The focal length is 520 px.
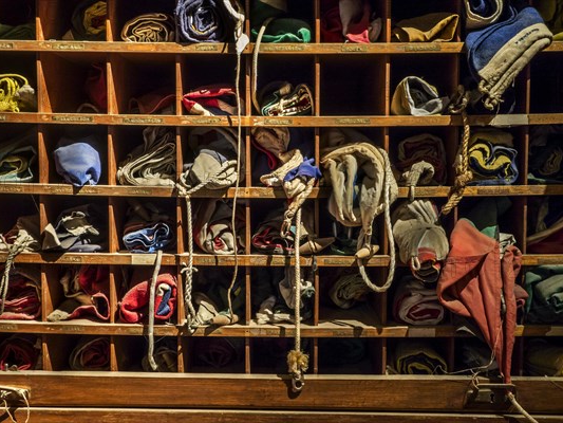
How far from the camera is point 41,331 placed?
2087 mm

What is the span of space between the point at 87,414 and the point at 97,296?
463 mm

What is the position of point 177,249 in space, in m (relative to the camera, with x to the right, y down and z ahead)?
(-0.42, 0.15, 2.12)

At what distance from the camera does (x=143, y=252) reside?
2.13 meters

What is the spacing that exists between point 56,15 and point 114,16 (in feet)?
0.93

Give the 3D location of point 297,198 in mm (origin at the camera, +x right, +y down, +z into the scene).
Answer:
(62, -52, 2046)

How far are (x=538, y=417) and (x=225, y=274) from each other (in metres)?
1.39

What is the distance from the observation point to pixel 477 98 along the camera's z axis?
2035 millimetres

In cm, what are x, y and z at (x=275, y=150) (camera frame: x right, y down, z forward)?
(-3, -25, 213)

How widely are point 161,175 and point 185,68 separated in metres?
0.46

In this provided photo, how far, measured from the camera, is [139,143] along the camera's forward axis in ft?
7.75

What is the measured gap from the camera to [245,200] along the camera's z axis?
6.98 ft

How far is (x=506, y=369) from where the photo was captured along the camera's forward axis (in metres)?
2.04

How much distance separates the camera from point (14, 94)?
82.9 inches

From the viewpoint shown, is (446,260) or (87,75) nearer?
(446,260)

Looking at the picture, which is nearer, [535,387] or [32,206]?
[535,387]

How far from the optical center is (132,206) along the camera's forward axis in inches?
87.5

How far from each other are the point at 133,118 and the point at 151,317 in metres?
0.78

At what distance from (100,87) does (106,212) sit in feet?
1.78

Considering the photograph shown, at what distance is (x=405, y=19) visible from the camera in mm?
2310
